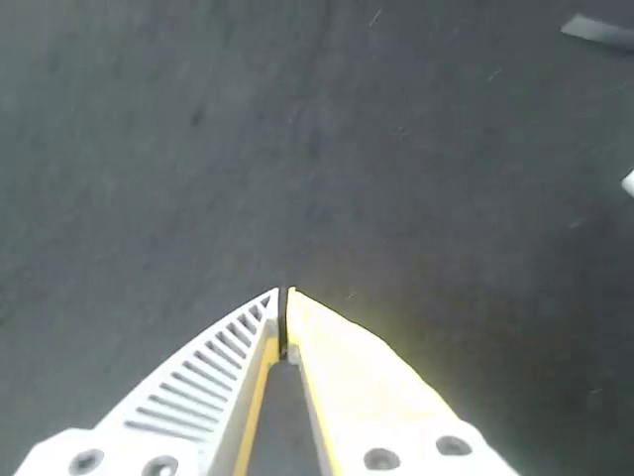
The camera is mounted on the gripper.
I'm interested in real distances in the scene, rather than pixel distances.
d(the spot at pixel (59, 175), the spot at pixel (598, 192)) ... 255 mm
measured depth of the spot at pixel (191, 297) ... 198 mm
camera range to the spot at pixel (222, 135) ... 225 mm
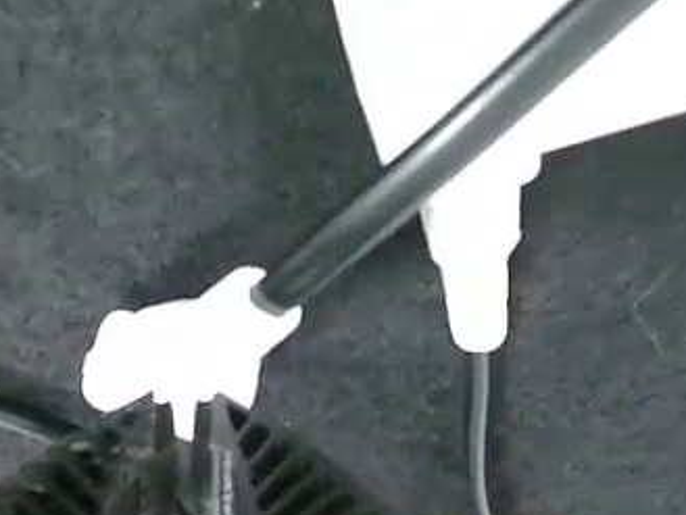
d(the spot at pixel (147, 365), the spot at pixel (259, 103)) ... 38 mm
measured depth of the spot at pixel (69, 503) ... 103 mm
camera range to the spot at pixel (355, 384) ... 149 mm
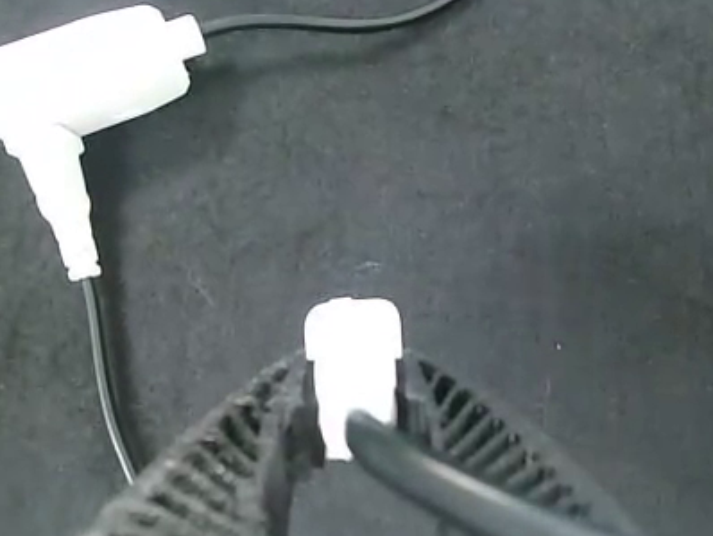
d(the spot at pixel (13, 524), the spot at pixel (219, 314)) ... 72 mm
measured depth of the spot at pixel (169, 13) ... 231 mm
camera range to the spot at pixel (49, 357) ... 217 mm
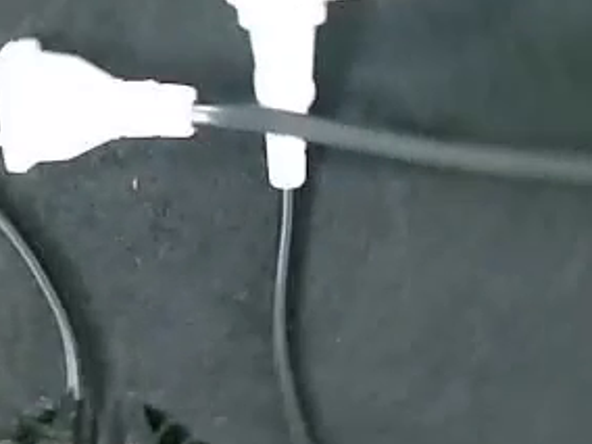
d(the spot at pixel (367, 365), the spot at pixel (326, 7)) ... 78 mm
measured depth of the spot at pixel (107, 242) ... 201 mm
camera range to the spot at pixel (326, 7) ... 191 mm
